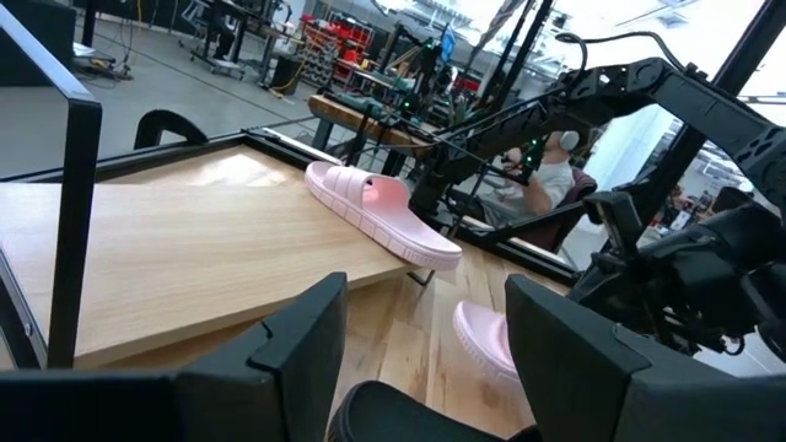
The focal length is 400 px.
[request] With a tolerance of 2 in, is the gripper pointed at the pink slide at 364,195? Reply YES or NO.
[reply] NO
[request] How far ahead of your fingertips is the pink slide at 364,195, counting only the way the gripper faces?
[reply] around 14.8 in
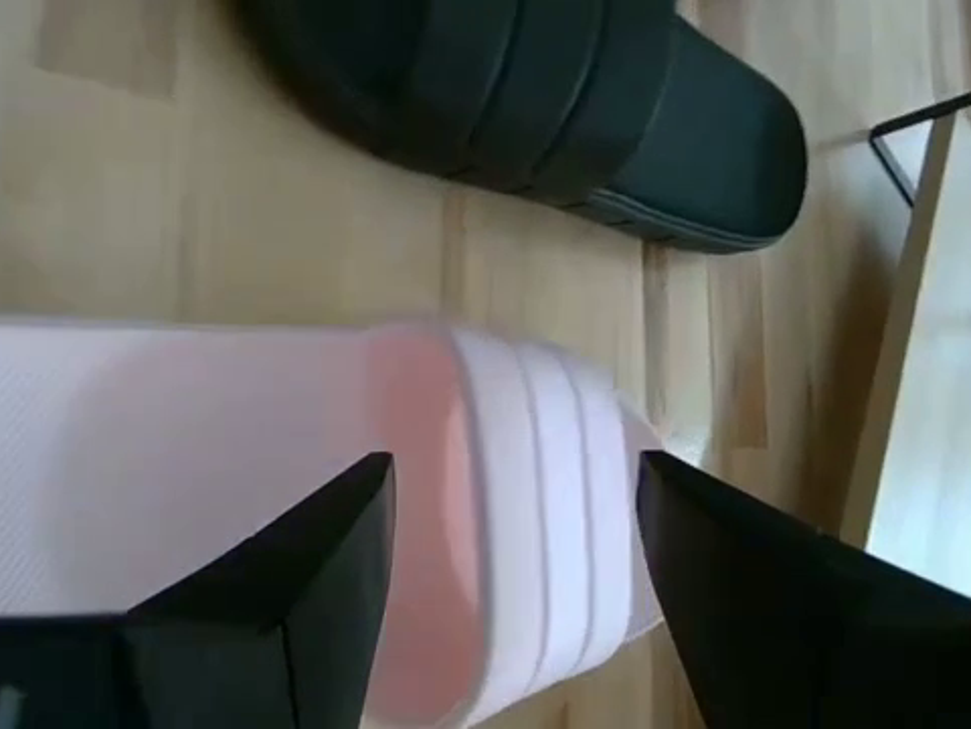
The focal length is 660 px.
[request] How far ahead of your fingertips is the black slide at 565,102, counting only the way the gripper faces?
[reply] around 4.0 in
